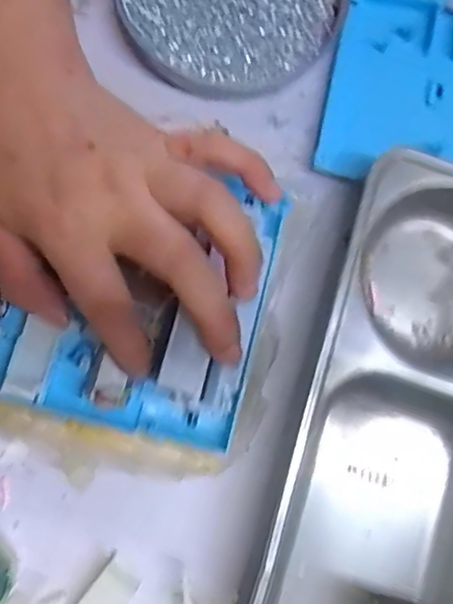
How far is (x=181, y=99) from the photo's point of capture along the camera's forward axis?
0.336 meters

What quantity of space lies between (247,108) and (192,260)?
0.154 m

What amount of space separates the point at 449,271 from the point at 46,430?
0.233 m

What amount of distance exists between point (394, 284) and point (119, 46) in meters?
0.216

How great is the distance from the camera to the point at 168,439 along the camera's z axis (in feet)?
0.903

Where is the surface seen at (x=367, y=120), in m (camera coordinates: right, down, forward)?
(0.083, -0.108, 0.335)

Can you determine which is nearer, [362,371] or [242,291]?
[242,291]

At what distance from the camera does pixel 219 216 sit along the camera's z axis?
8.89 inches

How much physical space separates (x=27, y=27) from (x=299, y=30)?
170mm

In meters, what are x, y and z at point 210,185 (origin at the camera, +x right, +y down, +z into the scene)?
(-0.006, -0.046, 0.224)

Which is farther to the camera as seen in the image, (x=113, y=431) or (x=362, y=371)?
(x=362, y=371)

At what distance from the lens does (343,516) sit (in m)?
0.316

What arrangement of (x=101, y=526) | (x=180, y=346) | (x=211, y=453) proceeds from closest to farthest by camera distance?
1. (x=180, y=346)
2. (x=211, y=453)
3. (x=101, y=526)

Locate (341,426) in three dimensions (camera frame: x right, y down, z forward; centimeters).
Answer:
(5.8, 6.2, 30.9)

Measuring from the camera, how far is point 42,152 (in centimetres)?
22.7

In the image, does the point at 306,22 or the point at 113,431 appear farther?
the point at 306,22

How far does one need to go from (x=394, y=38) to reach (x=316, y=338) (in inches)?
7.51

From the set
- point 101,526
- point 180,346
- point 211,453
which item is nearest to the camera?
point 180,346

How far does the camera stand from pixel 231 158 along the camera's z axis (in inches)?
9.69

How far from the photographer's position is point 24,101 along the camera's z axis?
231 mm

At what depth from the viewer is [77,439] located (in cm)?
27.3

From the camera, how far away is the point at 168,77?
0.325m

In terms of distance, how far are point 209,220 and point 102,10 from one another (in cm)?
19.3
